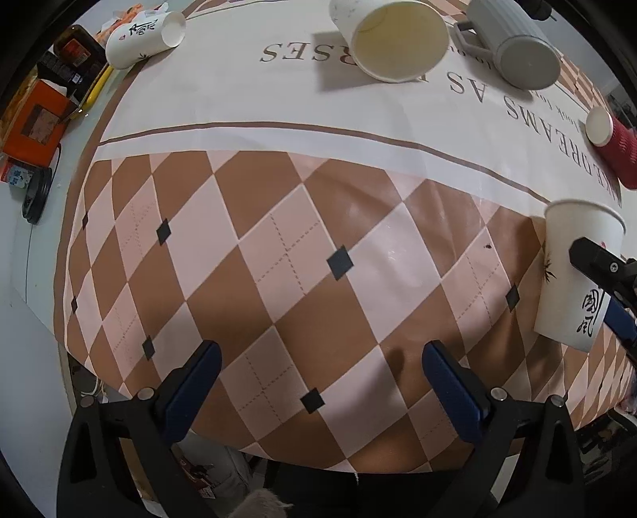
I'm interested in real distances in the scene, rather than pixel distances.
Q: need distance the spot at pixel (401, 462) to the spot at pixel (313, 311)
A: 12.6 centimeters
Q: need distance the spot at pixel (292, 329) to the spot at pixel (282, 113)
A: 14.1 centimeters
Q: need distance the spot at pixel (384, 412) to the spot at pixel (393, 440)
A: 2.6 centimeters
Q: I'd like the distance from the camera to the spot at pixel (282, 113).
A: 14.1 centimeters
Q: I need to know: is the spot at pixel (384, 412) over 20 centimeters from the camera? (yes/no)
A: No
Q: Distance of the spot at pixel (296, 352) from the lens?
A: 13.3 centimeters
